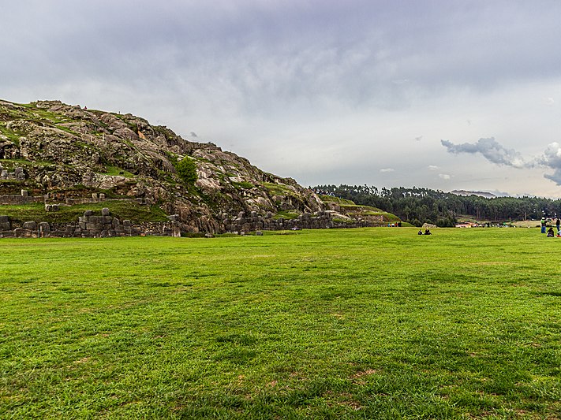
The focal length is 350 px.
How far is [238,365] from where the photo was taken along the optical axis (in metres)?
5.83

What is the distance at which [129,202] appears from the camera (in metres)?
46.3

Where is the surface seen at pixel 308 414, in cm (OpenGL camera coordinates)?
(37, -263, -443)

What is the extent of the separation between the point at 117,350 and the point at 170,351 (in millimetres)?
1047

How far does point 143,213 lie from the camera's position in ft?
146

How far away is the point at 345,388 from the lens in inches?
197

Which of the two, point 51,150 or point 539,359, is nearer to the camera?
point 539,359

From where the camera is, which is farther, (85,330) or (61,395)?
(85,330)

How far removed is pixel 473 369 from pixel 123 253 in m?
22.7

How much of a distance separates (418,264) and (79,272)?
15.9 meters

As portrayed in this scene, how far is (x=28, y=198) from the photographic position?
42.4 m

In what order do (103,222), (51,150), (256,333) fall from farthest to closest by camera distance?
(51,150)
(103,222)
(256,333)

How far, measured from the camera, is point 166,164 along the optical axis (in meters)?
76.9

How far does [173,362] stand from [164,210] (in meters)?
44.0

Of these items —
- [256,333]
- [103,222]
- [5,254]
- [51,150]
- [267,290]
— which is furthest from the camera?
[51,150]

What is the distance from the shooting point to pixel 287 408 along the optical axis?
4537 millimetres

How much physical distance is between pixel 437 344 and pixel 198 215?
48.9 metres

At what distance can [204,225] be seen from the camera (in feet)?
171

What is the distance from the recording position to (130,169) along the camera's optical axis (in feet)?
195

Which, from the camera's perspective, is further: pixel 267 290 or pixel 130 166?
pixel 130 166

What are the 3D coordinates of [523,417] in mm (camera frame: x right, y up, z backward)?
(3001, -2563, -4192)

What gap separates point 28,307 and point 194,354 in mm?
6284

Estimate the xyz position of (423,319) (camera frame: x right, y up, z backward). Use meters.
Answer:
(3.32, -2.55, -7.94)
